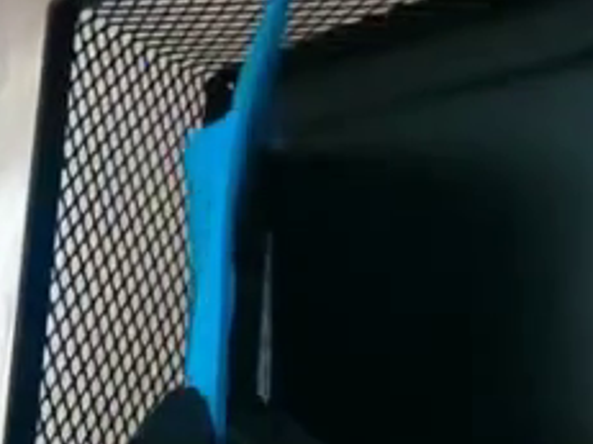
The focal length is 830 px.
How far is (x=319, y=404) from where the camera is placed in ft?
0.51

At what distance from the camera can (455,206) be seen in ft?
0.50

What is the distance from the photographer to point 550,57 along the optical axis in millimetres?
150

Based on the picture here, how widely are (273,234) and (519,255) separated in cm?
5.0

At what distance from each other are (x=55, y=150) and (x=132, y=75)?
2.6 centimetres

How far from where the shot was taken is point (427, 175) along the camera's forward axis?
6.20 inches

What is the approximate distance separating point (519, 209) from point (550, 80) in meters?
0.02

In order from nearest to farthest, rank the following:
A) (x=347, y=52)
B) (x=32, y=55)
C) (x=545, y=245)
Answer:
(x=545, y=245)
(x=347, y=52)
(x=32, y=55)

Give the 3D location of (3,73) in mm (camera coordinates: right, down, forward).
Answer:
(-93, -48, 256)

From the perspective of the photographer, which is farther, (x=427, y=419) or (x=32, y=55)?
(x=32, y=55)

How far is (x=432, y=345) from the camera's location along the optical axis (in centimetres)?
14.8

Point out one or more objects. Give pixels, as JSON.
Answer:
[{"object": "blue sheet", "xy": [232, 206]}]

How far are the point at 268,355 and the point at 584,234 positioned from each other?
0.06m

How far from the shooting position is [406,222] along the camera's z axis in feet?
0.52

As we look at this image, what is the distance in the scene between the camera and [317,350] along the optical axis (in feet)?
0.53

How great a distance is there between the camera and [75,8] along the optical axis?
0.16 metres

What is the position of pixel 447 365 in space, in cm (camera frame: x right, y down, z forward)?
(2.4, 2.4, 14.5)

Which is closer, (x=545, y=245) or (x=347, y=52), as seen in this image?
(x=545, y=245)
